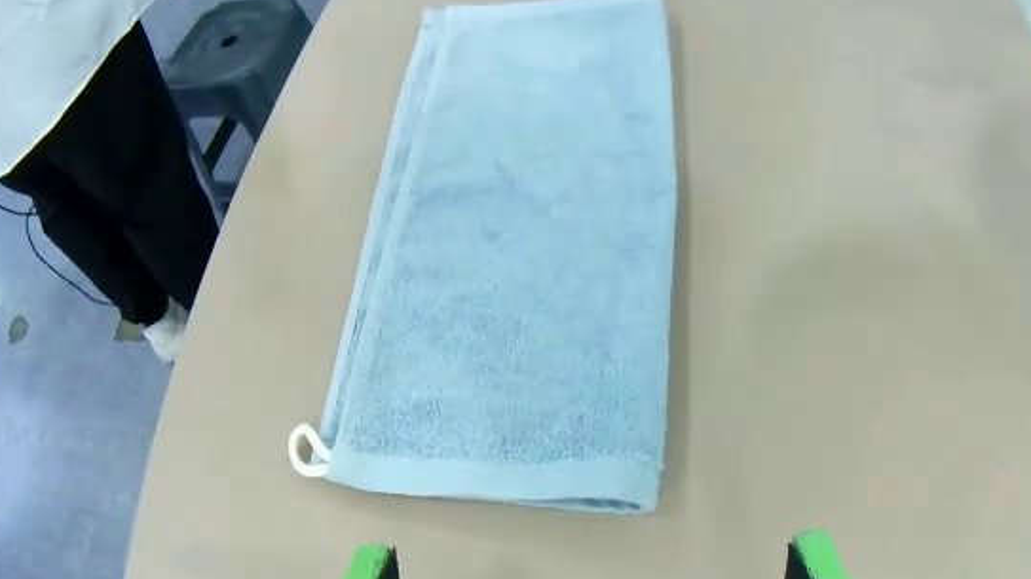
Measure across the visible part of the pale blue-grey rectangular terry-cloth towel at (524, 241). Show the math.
True span ≈ 17.5 cm
Opposite edges: (367, 230), (672, 252)
Apparent span = √((672 − 367)² + (252 − 230)²) = 306 px
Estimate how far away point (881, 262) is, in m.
0.372
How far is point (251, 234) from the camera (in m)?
0.385
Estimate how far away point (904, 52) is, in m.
0.444
